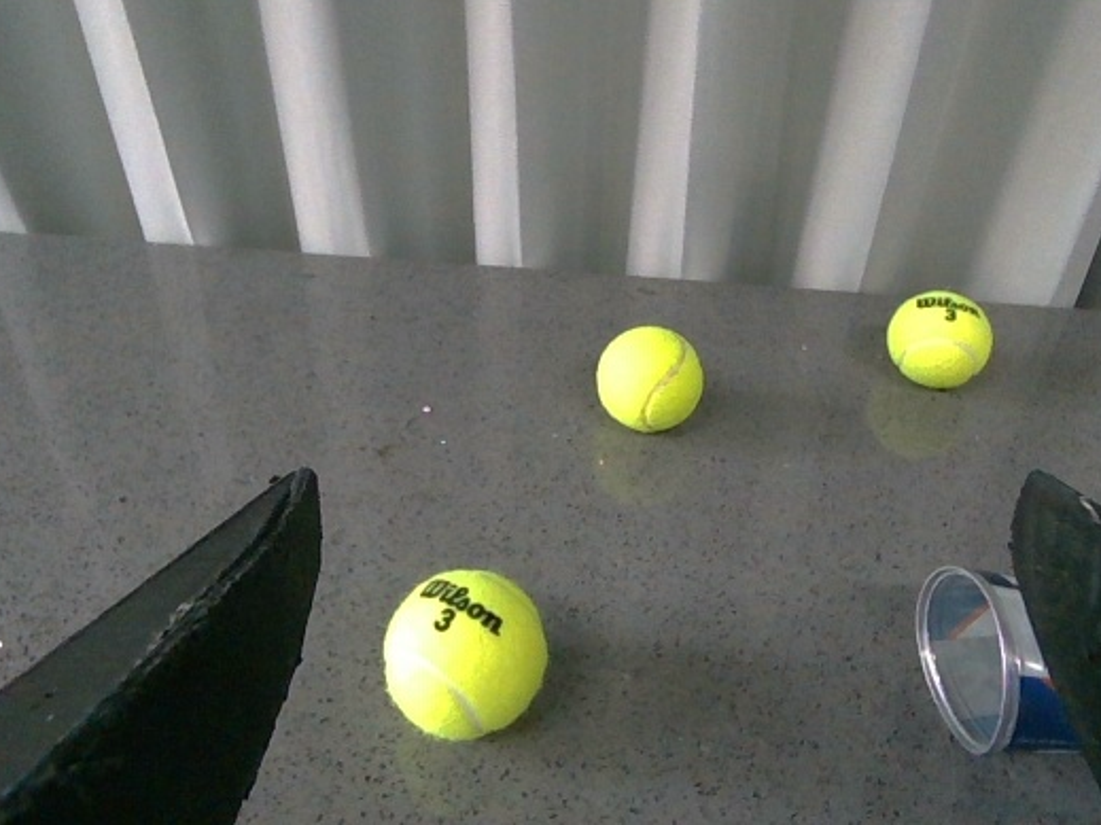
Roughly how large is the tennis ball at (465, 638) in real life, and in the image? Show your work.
True size ≈ 6.5 cm
Endpoints: (465, 571), (465, 739)
Apparent size = 739 − 571 = 168 px
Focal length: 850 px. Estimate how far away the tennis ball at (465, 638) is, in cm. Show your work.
Depth = focal length × true size ÷ apparent size = 850 × 6.5 ÷ 168 = 32.9 cm
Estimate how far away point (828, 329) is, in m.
0.67
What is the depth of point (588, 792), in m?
0.34
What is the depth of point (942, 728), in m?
0.37
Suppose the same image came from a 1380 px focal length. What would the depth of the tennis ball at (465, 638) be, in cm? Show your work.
Depth = focal length × true size ÷ apparent size = 1380 × 6.5 ÷ 168 = 53.4 cm
